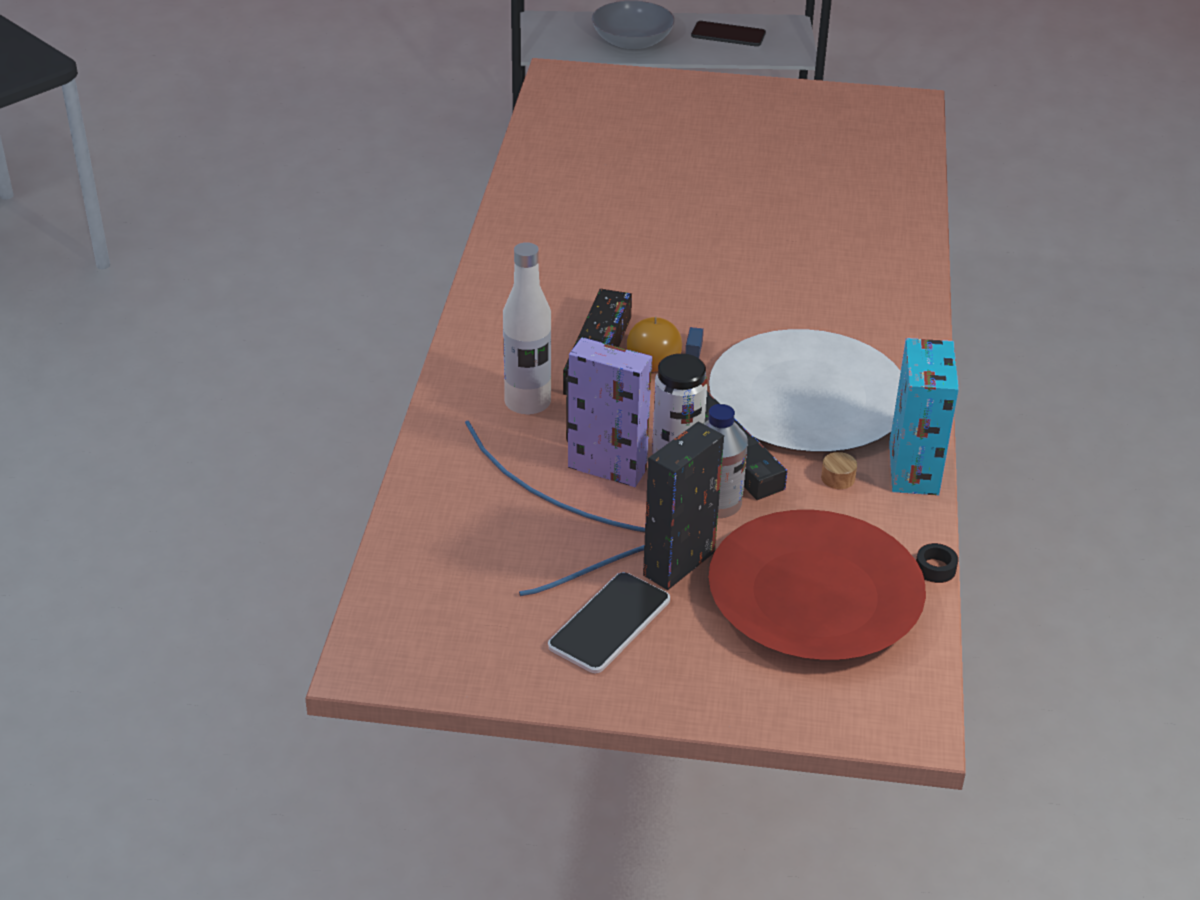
Which sits further from the lens, the cylinder @ [839, 470] or the spot at [741, 218]?
=> The spot at [741, 218].
Estimate the camera's range to the box @ [608, 411].
=> Approx. 211 centimeters.
How far away from the viewer does the spot at [958, 421] sit?
=> Approx. 336 centimeters.
